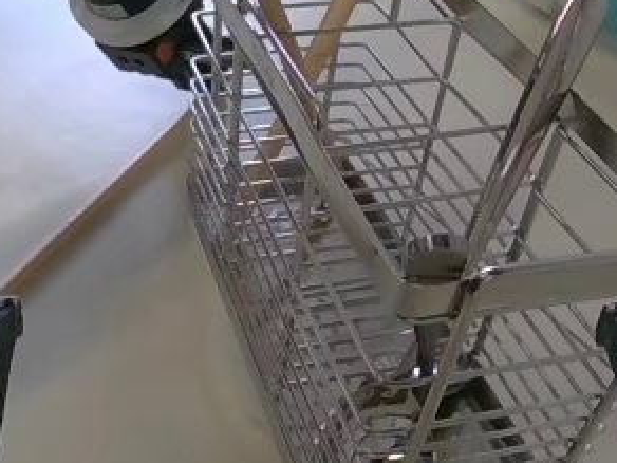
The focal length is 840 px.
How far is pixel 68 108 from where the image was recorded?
1.514 feet

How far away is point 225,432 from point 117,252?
0.111 meters

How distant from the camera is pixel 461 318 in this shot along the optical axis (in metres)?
0.185

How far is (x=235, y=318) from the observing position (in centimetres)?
34.8

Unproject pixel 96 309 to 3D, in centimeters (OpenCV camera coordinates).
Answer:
(-9.1, 3.4, 35.1)

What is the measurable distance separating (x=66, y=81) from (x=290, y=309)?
243 millimetres

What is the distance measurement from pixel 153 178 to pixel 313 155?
0.218 meters

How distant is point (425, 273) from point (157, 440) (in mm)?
161

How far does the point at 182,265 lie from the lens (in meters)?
0.380

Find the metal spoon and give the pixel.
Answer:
[529, 121]

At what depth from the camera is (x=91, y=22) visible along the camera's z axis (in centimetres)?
36.4

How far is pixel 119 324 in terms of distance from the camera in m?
0.346

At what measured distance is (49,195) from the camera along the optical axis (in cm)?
40.4

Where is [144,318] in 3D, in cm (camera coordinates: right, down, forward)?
(-7.0, 3.7, 35.2)

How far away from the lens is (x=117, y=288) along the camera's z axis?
0.363m
